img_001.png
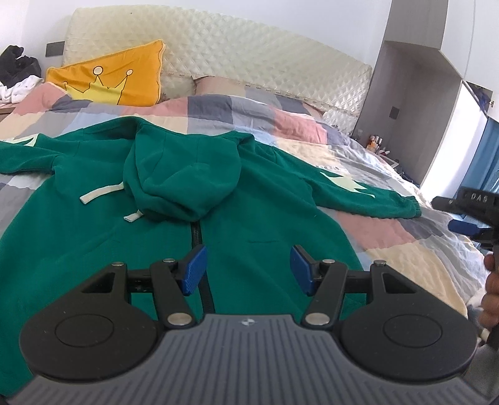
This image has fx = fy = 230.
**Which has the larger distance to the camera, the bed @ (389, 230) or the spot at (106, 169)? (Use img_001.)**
The bed @ (389, 230) is more distant.

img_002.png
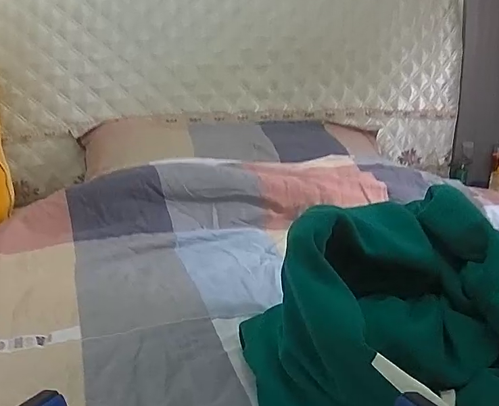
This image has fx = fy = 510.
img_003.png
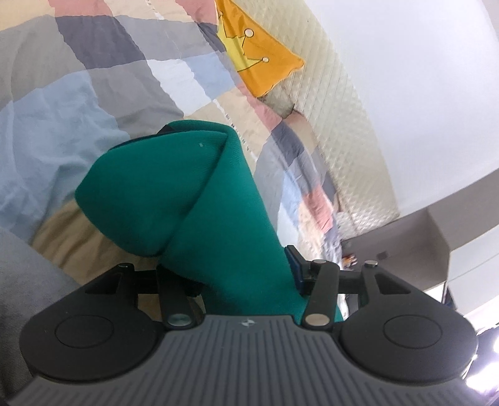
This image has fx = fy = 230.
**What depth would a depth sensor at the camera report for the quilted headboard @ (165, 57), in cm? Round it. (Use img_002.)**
Approximately 111 cm.

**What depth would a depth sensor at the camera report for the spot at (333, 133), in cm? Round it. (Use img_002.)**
It's about 118 cm away.

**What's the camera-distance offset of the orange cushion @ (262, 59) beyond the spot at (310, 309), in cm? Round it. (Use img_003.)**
The orange cushion @ (262, 59) is farther by 90 cm.

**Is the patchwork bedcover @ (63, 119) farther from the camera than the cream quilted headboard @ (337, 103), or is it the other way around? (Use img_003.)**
My answer is the cream quilted headboard.

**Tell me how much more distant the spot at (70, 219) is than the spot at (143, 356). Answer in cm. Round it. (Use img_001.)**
Around 20 cm, I think.

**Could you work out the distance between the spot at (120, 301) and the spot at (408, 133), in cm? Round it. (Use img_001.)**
Around 179 cm, point to point.

